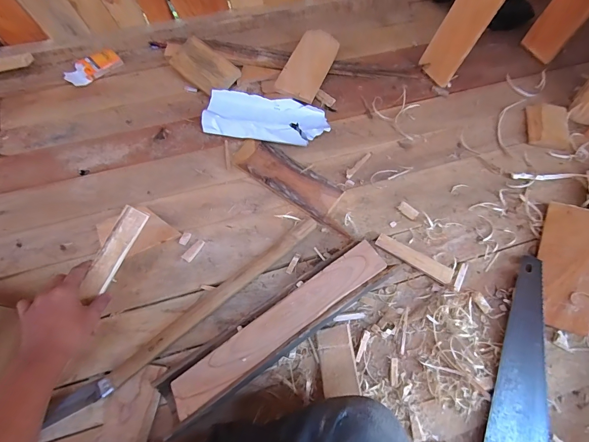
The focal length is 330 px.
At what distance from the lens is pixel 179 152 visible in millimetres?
742

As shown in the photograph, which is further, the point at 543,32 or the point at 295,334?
the point at 543,32

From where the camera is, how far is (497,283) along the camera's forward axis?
576 millimetres

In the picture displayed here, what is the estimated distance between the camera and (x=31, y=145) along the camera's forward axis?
770 millimetres

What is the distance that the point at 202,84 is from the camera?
0.80 m

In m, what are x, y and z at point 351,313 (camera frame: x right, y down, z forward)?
(0.103, 0.165, 0.579)

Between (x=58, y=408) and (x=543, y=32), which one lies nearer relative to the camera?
(x=58, y=408)

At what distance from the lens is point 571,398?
0.49m

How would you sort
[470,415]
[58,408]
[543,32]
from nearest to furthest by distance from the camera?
1. [470,415]
2. [58,408]
3. [543,32]

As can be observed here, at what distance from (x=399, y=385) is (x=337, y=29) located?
855mm

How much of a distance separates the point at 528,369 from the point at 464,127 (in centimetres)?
51.3

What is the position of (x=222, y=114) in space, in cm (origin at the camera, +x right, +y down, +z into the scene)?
(-15.3, -23.2, 73.7)

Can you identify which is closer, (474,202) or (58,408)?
(58,408)

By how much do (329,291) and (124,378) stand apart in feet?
1.17

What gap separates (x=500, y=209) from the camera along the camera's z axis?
2.057 feet

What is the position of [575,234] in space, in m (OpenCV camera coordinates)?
(0.520, 0.025, 0.565)

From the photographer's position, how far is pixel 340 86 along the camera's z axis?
78.9 cm

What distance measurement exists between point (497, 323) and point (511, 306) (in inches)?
1.55

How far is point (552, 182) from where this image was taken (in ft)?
2.13

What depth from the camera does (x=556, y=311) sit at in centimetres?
52.8

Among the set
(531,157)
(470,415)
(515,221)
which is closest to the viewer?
(470,415)

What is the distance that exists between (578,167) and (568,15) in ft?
1.24

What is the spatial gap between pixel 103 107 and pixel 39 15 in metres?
0.26
